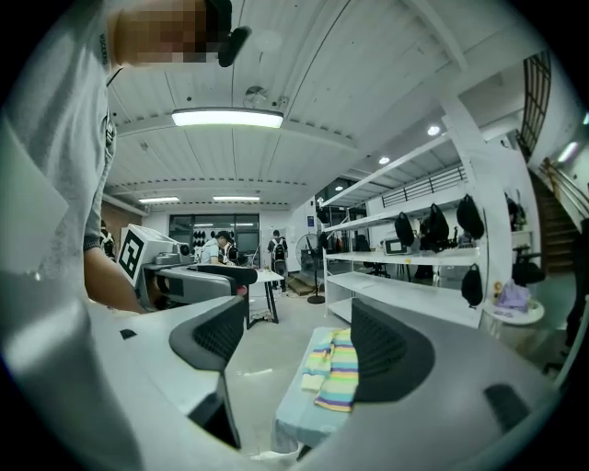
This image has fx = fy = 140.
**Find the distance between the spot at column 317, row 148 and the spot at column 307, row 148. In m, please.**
roughly 0.182 meters

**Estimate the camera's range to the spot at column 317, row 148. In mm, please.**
Approximately 2259 millimeters.

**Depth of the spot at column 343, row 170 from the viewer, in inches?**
99.7 inches from the camera.

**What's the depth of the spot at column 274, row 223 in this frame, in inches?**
204.9 inches, roughly.

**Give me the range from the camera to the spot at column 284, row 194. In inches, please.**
The depth is 169.3 inches.

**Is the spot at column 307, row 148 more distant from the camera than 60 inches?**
Yes.

